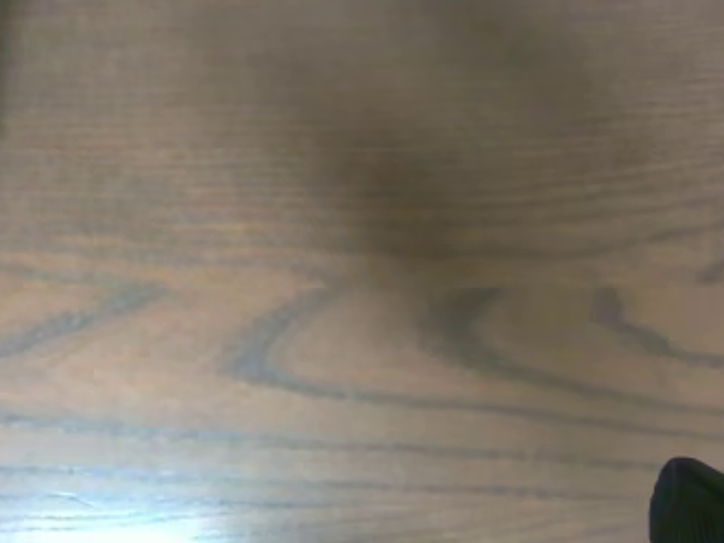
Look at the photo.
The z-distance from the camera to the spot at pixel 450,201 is 34.7 centimeters.
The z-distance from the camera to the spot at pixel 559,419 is 33.4 centimeters.
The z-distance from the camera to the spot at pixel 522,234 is 34.8 centimeters.
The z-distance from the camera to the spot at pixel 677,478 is 9.2 centimeters.
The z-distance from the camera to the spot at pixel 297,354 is 32.4 centimeters.
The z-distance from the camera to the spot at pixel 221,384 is 31.7 centimeters.
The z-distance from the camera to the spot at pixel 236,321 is 32.3 centimeters.
